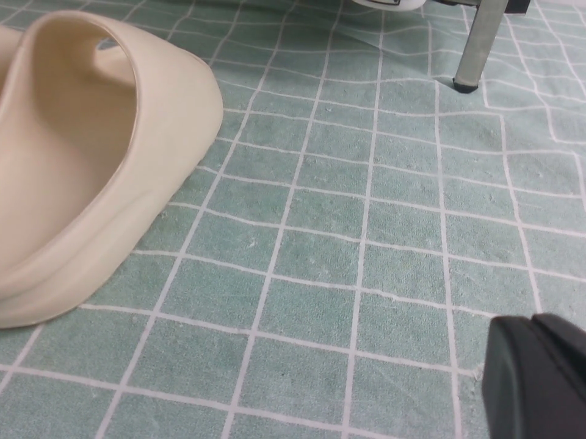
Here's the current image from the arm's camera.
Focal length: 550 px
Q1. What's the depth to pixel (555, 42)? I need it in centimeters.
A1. 58.2 centimeters, roughly.

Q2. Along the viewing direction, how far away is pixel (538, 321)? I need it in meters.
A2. It's 0.113 meters away.

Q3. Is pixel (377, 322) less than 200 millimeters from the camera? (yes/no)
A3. No

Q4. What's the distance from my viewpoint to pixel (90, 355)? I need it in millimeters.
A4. Approximately 252 millimeters.

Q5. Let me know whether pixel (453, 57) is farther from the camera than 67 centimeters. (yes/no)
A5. No

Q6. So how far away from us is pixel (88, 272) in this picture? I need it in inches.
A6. Its depth is about 10.6 inches.

